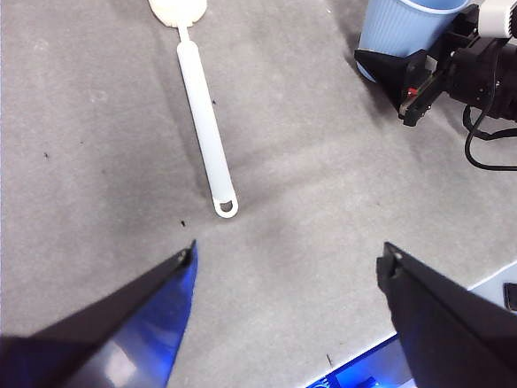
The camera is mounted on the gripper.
[request] For alignment with the handle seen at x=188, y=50, would you move the gripper left or right? Tell me briefly.
[reply] Left, judging by the image.
[request] Would moving the gripper 0.5 metres in its pointing direction leave it still before the handle? Write 1 for yes and 0 for no.
[reply] 0
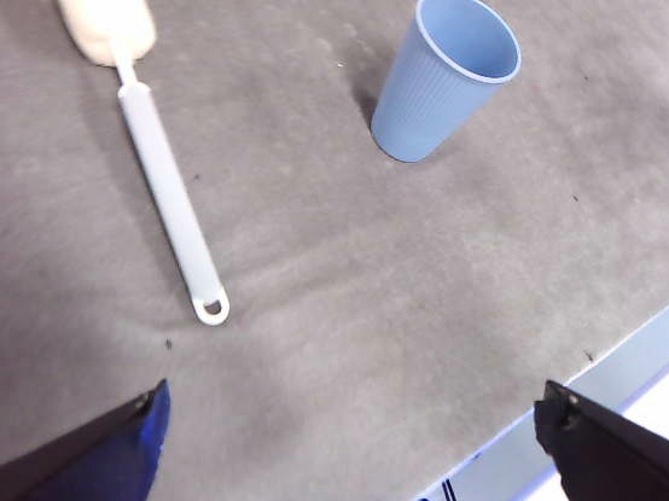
[request] For alignment with the handle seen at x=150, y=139, would you move the gripper left or right? Tell me briefly.
[reply] Left, judging by the image.
[request] Would moving the gripper 0.34 metres in its pointing direction leave it still before the handle? Write 1 for yes and 0 for no.
[reply] 0
